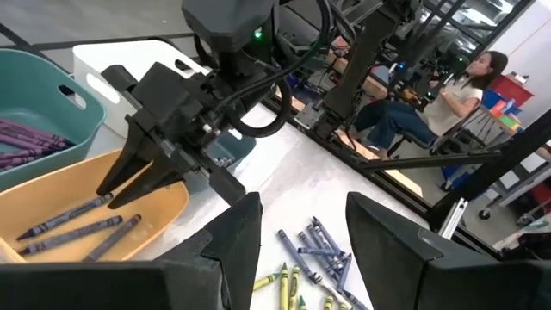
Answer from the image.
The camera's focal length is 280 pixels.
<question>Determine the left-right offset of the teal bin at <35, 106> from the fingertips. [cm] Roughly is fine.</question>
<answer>Roughly 33 centimeters left for the teal bin at <35, 106>.</answer>
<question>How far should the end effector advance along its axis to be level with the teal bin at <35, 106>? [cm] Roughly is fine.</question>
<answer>Approximately 26 centimeters.</answer>
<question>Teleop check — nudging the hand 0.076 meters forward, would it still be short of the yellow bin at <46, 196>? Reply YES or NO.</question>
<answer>YES</answer>
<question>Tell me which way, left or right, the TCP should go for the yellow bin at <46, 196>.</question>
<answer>Left, I think.</answer>
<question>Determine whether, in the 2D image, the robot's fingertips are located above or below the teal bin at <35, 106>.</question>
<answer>In the 2D image, the robot's fingertips are below the teal bin at <35, 106>.</answer>
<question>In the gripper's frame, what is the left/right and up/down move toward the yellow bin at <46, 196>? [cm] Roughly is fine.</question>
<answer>The alignment correction needed for the yellow bin at <46, 196> in gripper coordinates is 23 centimeters left and 7 centimeters down.</answer>
